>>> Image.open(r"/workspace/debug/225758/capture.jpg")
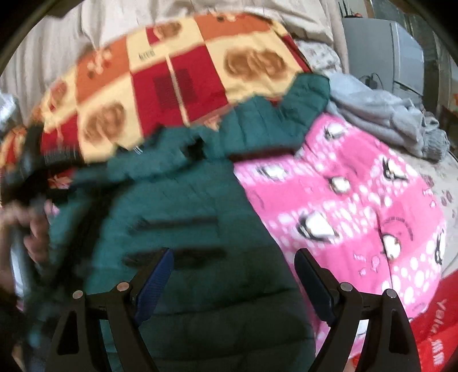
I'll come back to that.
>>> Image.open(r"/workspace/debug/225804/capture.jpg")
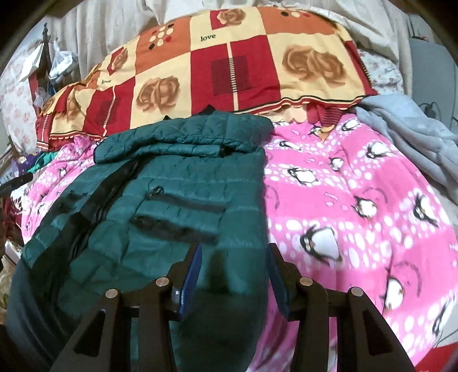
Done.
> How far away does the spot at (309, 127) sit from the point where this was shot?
The range from the camera to the spot at (309, 127) is 41.4 centimetres.
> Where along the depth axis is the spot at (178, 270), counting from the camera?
In this image, the depth of the spot at (178, 270) is roughly 8.2 centimetres.
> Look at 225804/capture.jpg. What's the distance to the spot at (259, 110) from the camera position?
The range from the camera to the spot at (259, 110) is 44.5 centimetres.
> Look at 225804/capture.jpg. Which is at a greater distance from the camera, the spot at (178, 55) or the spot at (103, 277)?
Of the spot at (178, 55) and the spot at (103, 277), the one with the larger depth is the spot at (178, 55).
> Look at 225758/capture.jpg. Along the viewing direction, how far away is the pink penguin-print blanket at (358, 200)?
Looking through the camera, the pink penguin-print blanket at (358, 200) is about 21.1 centimetres away.
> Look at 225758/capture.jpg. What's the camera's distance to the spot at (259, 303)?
The range from the camera to the spot at (259, 303) is 12.1 centimetres.
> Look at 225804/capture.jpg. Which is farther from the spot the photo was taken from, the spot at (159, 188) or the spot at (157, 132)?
Between the spot at (159, 188) and the spot at (157, 132), the greater distance from the camera belongs to the spot at (157, 132).
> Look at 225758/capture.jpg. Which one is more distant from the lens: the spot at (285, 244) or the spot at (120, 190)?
Depth comparison of the spot at (285, 244) and the spot at (120, 190): the farther is the spot at (120, 190).
